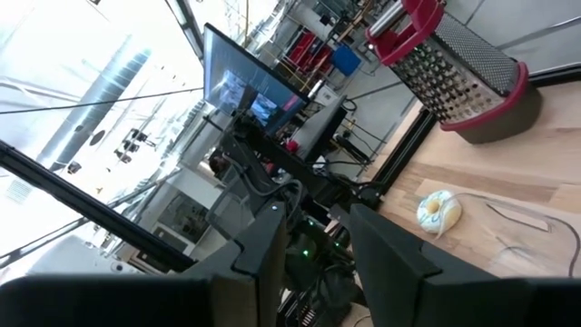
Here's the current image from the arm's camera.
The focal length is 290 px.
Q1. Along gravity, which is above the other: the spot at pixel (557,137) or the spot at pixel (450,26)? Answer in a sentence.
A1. The spot at pixel (450,26) is higher.

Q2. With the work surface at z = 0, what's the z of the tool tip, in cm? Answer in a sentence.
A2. I'd estimate 35.0cm.

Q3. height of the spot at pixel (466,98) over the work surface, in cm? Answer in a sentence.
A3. It's 11.5cm up.

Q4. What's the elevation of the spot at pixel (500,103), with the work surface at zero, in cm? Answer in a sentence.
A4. It's 7.7cm up.

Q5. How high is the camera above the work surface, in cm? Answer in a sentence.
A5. The camera is at 39.1cm.

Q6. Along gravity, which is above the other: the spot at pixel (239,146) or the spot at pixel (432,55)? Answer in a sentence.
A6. The spot at pixel (239,146) is higher.

